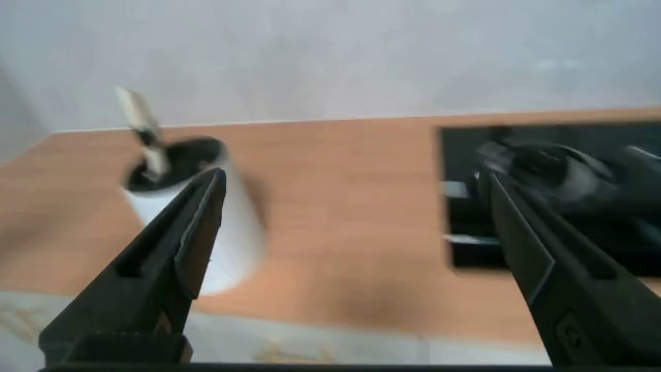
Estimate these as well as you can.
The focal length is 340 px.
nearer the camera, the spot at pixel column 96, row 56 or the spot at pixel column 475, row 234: The spot at pixel column 475, row 234
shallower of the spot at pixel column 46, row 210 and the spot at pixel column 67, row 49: The spot at pixel column 46, row 210
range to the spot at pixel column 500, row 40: 71 cm
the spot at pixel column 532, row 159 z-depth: 59 cm
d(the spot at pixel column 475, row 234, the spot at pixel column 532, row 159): 21 cm
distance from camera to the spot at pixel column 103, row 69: 93 cm
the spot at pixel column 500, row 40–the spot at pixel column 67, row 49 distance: 108 cm
